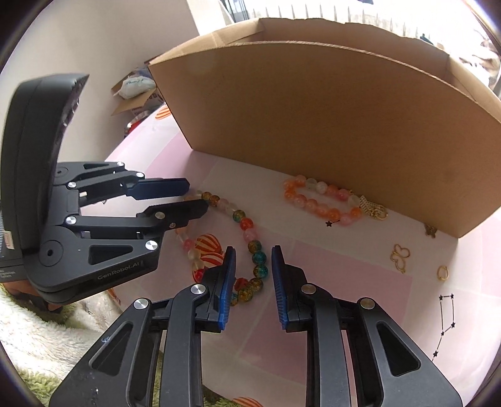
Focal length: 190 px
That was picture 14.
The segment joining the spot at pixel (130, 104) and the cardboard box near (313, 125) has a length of 110.0 cm.
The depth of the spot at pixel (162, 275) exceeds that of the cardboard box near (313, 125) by 3.7 cm.
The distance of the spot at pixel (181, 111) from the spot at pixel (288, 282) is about 18.4 cm.
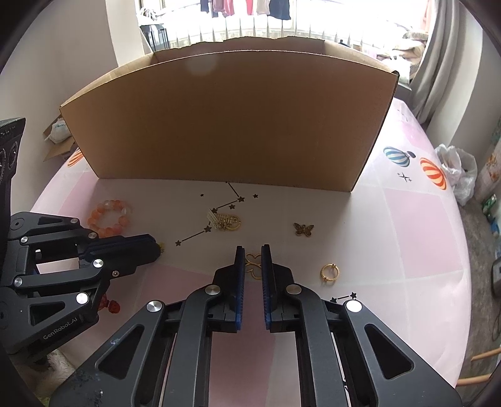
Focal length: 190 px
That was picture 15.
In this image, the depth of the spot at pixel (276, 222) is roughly 15.7 cm.
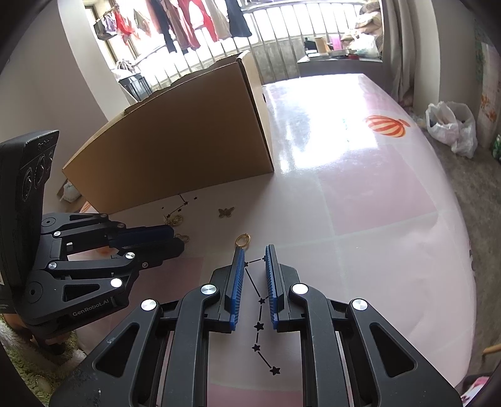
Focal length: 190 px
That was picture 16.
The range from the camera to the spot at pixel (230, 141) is 18.3 cm.
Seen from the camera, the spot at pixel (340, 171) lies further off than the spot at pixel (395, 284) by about 8.4 cm.
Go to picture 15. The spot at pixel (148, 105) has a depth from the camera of 12.1 cm.
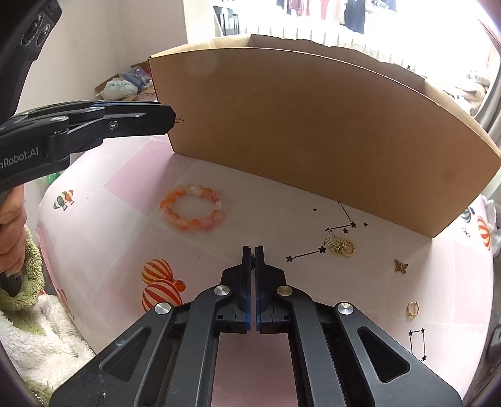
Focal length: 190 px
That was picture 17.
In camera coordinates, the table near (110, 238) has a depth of 16.0 cm.
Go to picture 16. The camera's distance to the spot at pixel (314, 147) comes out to 22.5 cm.
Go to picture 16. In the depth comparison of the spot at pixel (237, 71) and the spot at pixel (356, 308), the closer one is the spot at pixel (356, 308).
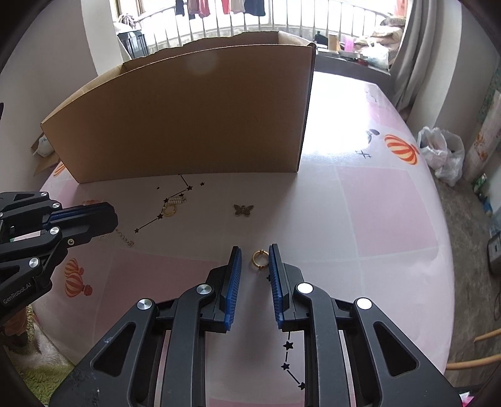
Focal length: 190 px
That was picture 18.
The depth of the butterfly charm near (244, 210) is 15.2 cm.
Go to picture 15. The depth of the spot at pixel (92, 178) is 21.0 cm.
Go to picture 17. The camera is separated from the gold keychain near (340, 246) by 15.2 cm.
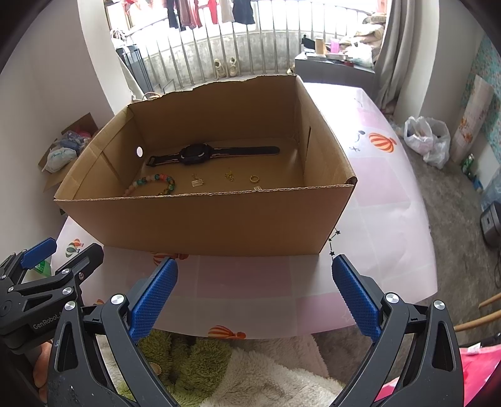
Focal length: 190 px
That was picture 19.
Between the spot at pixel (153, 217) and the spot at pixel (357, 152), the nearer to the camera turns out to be the spot at pixel (153, 217).
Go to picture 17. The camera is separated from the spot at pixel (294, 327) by 6.1 cm.
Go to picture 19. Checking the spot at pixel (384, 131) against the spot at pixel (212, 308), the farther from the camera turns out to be the spot at pixel (384, 131).
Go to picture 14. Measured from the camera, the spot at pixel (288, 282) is 9.0 cm away.
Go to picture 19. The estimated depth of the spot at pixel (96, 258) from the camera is 11.1 cm.
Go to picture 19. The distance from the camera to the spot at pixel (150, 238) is 17.5 cm.
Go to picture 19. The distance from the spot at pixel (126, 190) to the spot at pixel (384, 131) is 51.2 cm.
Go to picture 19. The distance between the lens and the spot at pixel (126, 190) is 26.9 cm.
